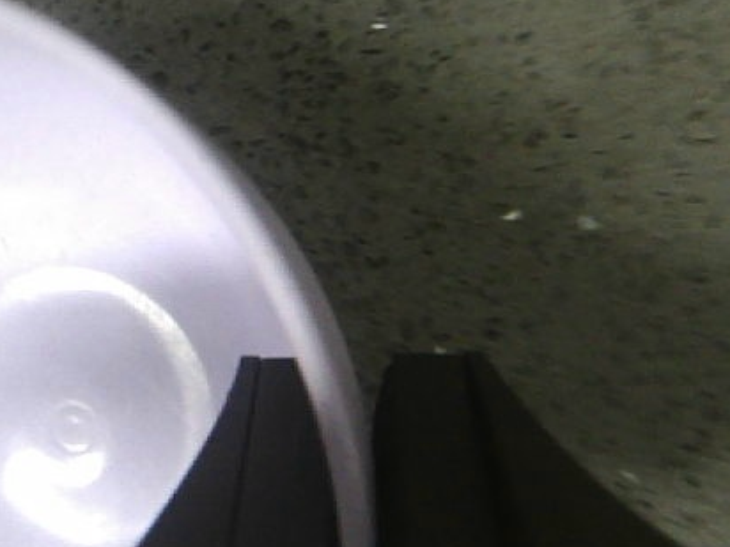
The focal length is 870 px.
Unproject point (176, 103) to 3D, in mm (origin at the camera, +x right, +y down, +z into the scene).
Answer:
(-36, -32, 164)

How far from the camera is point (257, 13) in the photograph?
161 millimetres

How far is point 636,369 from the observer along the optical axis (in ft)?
0.556

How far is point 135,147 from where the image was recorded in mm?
136

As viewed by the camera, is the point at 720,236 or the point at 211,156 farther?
the point at 720,236

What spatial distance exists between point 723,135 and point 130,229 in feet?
0.360

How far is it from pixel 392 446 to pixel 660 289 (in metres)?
0.091

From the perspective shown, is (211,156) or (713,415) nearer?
(211,156)

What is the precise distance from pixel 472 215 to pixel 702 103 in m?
0.048

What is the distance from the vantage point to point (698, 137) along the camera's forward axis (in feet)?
0.537

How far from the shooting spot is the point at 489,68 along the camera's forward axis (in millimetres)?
162

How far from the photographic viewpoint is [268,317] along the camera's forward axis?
140 mm

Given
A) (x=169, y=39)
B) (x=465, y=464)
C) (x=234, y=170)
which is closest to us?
(x=465, y=464)

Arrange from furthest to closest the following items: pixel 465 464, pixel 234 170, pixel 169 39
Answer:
1. pixel 169 39
2. pixel 234 170
3. pixel 465 464

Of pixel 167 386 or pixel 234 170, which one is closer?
pixel 234 170

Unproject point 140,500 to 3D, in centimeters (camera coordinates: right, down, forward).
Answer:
(-4.0, 4.0, 16.3)

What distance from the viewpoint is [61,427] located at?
6.54 inches

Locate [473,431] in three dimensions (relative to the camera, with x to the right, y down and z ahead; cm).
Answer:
(1.2, 1.8, 10.2)

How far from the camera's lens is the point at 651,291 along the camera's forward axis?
6.60 inches

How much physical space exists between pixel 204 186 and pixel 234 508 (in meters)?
0.053

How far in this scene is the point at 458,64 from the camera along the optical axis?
0.532 ft

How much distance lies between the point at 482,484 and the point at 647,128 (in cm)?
9.5

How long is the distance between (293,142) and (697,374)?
8.8 cm
